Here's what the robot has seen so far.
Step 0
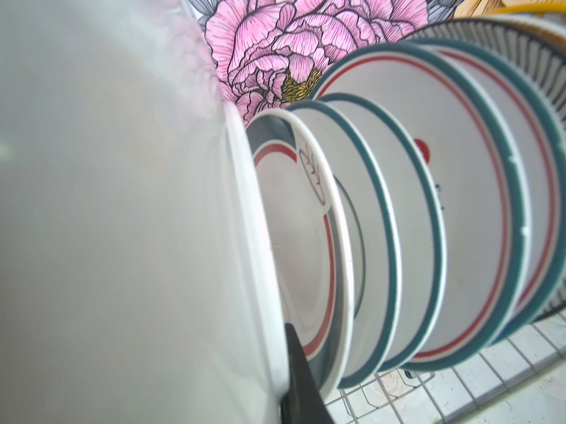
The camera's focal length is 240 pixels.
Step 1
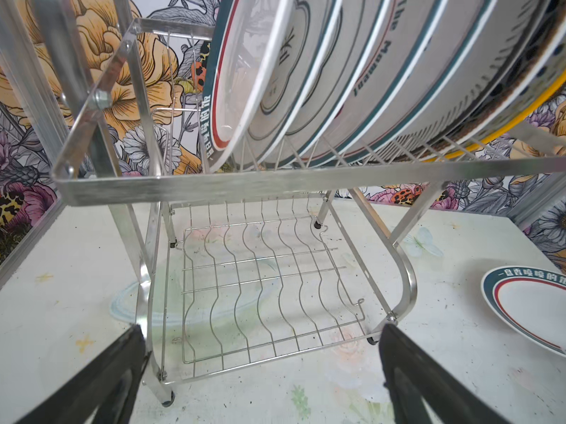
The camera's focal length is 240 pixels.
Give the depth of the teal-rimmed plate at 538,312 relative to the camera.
That's 46.3cm.
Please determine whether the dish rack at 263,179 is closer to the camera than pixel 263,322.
yes
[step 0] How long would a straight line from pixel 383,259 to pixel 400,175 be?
About 3.9cm apart.
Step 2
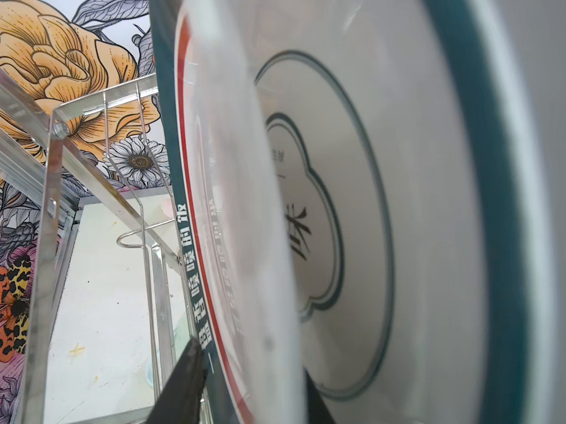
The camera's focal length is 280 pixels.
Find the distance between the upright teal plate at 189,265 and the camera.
Somewhere near 14.9cm.
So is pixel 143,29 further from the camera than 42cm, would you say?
no
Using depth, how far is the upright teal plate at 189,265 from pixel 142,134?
It comes to 36.7cm.
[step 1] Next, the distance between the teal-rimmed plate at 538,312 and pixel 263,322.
About 48.3cm apart.
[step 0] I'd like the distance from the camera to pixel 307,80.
About 38.5cm from the camera.
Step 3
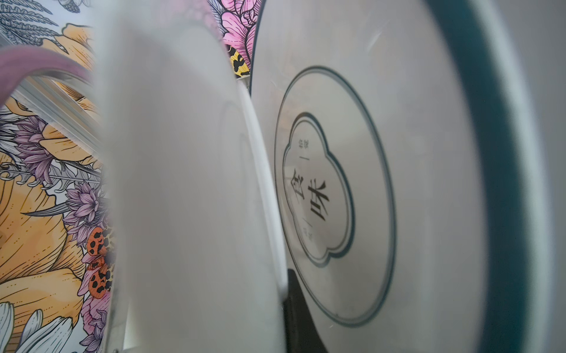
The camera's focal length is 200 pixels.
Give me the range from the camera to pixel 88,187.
I'd say 42.4cm.
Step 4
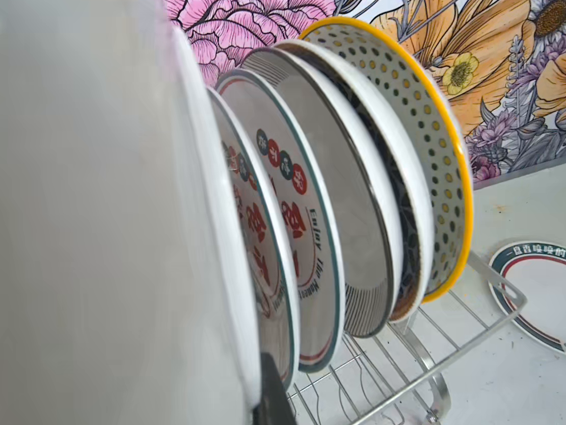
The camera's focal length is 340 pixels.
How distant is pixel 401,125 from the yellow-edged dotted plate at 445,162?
Around 3.0cm.
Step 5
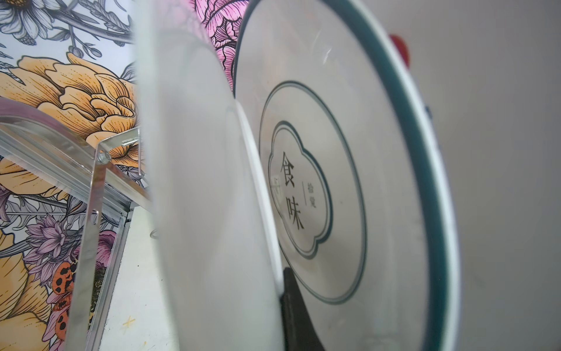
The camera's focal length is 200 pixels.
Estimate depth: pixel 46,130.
About 13.8cm from the camera.
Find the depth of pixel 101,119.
I'd estimate 36.9cm.
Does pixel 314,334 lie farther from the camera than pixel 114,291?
no
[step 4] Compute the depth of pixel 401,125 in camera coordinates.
Around 18.1cm.
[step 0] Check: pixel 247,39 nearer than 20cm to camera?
no
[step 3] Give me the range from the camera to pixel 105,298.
Approximately 43.1cm.
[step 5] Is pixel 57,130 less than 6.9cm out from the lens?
no
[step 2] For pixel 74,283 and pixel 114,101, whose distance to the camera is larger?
It's pixel 74,283.
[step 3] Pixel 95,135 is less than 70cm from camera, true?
yes
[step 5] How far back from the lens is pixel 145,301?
Estimated at 40.6cm.
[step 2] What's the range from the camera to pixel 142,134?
I'd say 43.1cm.
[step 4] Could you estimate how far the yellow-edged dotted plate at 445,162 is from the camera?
The camera is 18.6cm from the yellow-edged dotted plate at 445,162.
